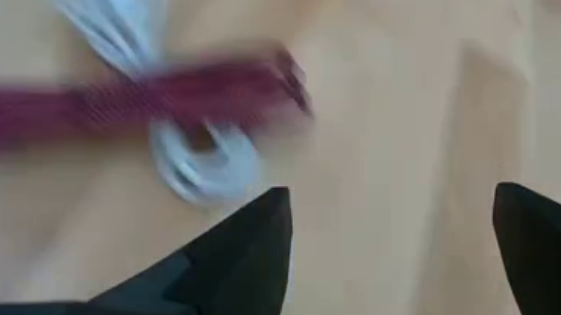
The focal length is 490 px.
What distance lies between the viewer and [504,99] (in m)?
0.28

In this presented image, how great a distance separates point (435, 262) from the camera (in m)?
0.22

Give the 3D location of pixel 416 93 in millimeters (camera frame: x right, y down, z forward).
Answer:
(74, -35, 260)

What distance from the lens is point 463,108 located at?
265mm

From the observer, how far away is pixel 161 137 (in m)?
0.20

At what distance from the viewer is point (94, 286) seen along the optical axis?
0.18 metres

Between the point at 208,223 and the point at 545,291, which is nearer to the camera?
the point at 545,291

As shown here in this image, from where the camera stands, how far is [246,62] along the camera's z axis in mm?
204

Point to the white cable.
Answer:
(205,159)

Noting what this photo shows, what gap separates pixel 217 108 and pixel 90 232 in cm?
6.4

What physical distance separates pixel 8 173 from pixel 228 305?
0.491ft

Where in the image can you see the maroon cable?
(85, 109)

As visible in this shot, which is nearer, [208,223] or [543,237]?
[543,237]

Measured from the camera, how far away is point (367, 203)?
223 millimetres

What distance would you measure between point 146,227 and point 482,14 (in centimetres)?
24.8

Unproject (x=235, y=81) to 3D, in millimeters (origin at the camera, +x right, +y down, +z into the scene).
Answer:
(-17, -31, 199)

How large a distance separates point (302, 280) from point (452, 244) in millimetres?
76

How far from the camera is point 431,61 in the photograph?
0.902 feet

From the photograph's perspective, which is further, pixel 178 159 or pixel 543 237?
pixel 178 159
